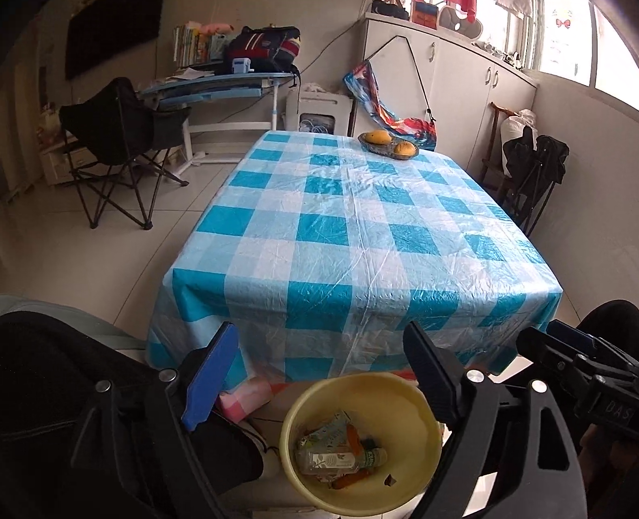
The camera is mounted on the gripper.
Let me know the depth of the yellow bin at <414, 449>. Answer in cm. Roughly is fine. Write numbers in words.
twenty-eight centimetres
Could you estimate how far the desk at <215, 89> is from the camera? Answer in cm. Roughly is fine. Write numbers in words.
ninety centimetres
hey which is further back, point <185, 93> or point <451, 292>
point <185, 93>
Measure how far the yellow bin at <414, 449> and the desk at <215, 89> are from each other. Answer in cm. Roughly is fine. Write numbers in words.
one hundred forty-one centimetres
